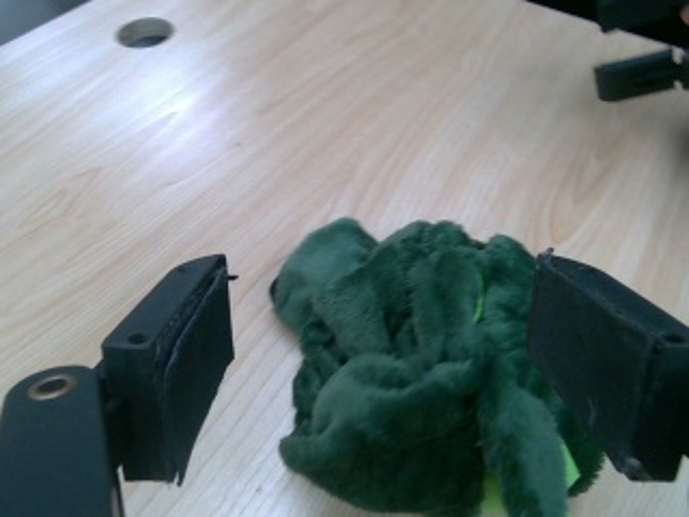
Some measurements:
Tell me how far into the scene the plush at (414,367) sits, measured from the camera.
Approximately 158 mm
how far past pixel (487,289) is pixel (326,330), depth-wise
Approximately 47 mm
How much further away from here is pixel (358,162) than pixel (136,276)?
Approximately 55 mm
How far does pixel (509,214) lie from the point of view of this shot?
Approximately 296 mm
